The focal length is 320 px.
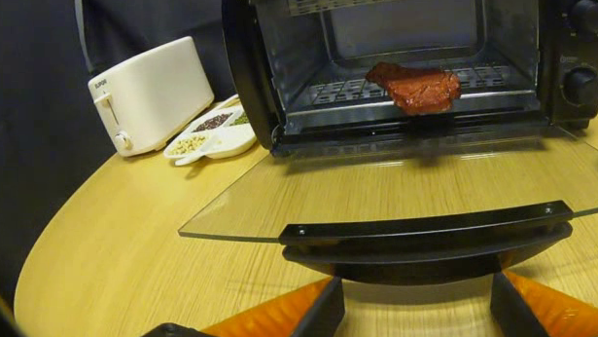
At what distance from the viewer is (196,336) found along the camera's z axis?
0.09m

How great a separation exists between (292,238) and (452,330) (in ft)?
0.30

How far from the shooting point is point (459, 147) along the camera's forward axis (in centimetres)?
24.6

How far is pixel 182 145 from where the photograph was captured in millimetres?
412

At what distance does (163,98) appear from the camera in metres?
0.45

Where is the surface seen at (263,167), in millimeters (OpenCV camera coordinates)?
(-39, -1, 330)

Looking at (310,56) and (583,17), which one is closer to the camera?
(583,17)

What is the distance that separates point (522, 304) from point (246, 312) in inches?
4.36

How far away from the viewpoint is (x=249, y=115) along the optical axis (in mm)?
296

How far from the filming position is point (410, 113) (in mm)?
234

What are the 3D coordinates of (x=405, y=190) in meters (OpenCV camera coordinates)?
(0.080, 0.019, 0.224)

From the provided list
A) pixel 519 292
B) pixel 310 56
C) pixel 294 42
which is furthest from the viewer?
pixel 310 56

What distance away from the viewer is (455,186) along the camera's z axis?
206 mm

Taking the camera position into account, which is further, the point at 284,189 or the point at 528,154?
the point at 284,189

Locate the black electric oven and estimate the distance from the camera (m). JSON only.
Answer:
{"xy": [568, 37], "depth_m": 0.145}

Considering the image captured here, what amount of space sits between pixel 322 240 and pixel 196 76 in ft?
1.69

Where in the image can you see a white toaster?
(148, 94)

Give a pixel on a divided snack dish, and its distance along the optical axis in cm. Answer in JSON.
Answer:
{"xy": [215, 132], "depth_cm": 41.4}

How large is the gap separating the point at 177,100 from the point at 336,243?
0.45 m

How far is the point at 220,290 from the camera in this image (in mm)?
197
